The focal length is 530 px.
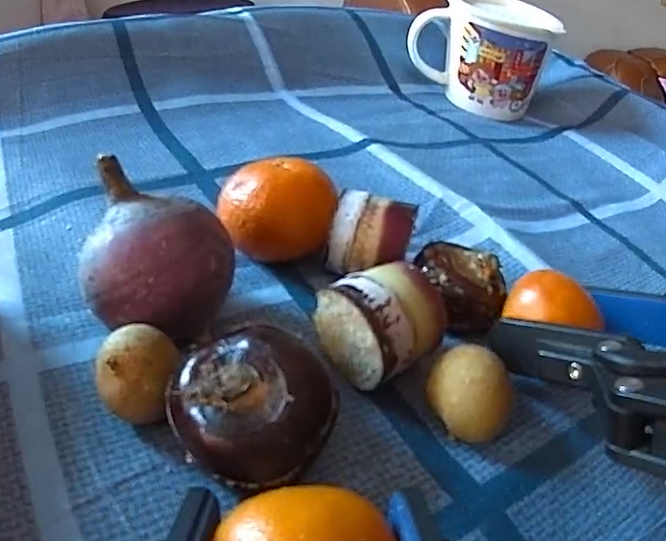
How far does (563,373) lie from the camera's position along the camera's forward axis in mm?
143

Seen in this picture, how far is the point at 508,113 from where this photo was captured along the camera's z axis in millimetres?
420

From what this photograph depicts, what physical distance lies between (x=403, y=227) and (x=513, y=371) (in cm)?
6.5

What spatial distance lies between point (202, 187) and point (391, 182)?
9.8 cm

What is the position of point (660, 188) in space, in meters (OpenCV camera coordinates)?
(0.248, -0.073, 0.344)

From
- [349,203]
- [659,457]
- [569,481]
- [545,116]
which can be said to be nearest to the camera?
[659,457]

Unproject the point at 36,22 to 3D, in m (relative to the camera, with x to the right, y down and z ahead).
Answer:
(-1.216, -1.129, 1.821)

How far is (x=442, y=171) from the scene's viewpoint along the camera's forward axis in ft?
0.994

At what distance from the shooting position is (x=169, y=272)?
0.475 ft

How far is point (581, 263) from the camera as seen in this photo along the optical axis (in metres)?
0.249

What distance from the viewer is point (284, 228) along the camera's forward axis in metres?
0.194

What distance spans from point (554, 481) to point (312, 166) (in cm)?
14.5

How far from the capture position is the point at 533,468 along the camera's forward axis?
14.2 cm

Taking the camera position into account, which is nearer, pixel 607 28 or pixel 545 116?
pixel 545 116

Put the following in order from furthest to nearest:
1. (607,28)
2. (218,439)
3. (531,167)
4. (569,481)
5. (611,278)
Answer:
1. (607,28)
2. (531,167)
3. (611,278)
4. (569,481)
5. (218,439)

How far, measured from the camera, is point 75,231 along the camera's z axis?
8.35 inches

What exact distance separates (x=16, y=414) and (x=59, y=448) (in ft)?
0.068

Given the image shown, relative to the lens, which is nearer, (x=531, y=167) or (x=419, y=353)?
(x=419, y=353)

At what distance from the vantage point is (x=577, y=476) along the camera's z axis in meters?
0.143

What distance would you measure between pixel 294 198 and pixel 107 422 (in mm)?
104

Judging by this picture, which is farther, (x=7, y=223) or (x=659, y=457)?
(x=7, y=223)

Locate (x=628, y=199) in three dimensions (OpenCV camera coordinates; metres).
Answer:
(0.210, -0.059, 0.334)

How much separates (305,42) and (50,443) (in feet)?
1.215
